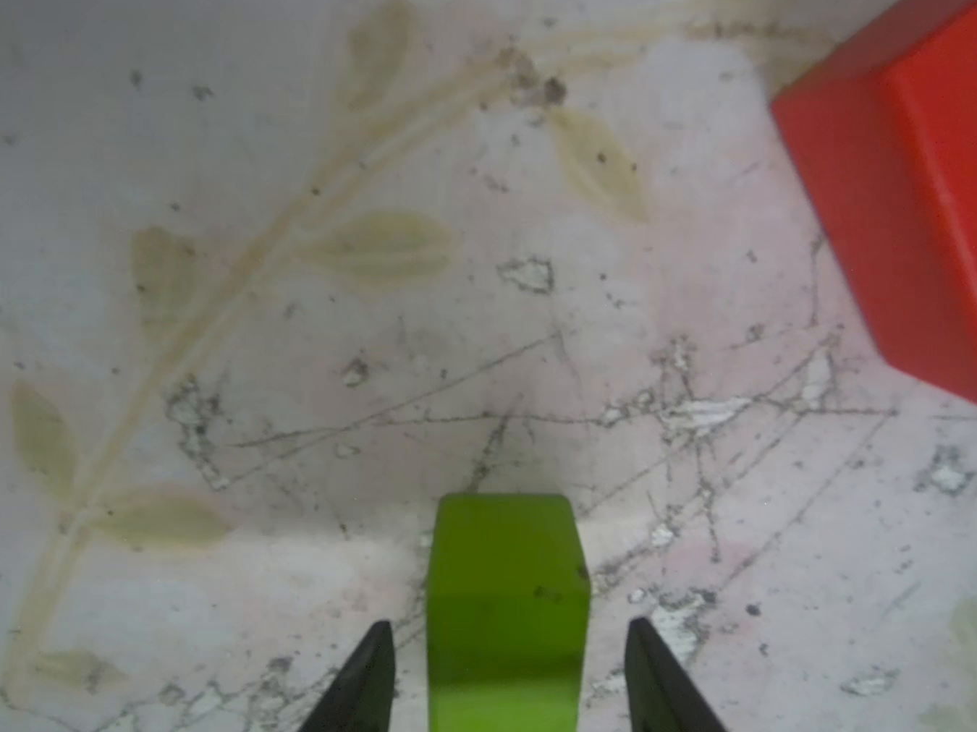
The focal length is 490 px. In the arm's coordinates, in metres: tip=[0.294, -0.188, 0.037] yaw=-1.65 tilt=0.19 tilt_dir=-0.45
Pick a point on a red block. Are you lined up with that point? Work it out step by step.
Red block: pixel (972, 139)
Where the gripper would land: (506, 565)
Offset right in the image ≈ 0.062 m
Offset up in the image ≈ 0.085 m
Image right, in the arm's axes = (cos(yaw), sin(yaw)) = (cos(-1.65), sin(-1.65)) = (-0.079, -0.997)
Image up, in the arm's axes = (-sin(yaw), cos(yaw)) = (0.997, -0.079)
Move = offset right · image right + offset up · image up = 0.062 · (-0.079, -0.997) + 0.085 · (0.997, -0.079) = (0.080, -0.069) m
New position = tip + move = (0.294, -0.188) + (0.080, -0.069) = (0.374, -0.257) m
Length of the move = √(0.080² + (-0.069)²) = 0.106 m
Lined up (within 0.02 m)? 0.106 ≥ 0.02, so no
